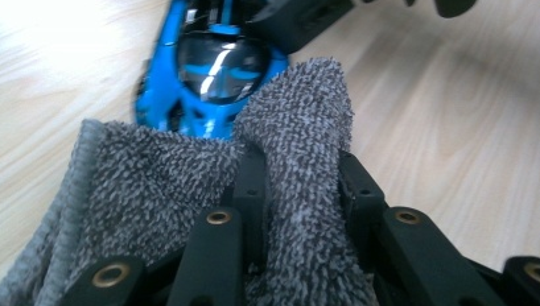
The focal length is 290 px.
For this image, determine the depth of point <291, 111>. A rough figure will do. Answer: 9 centimetres
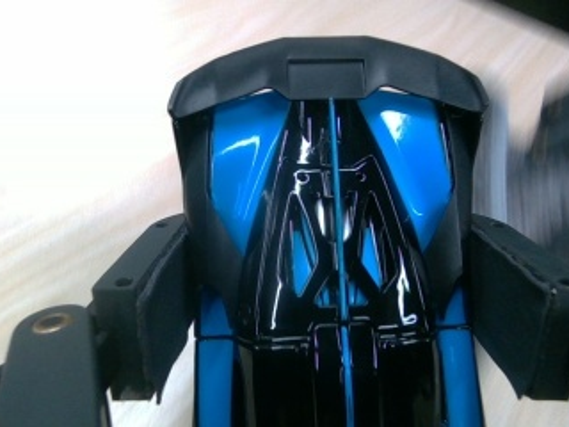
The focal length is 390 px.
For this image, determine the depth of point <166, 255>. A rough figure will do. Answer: 8 centimetres
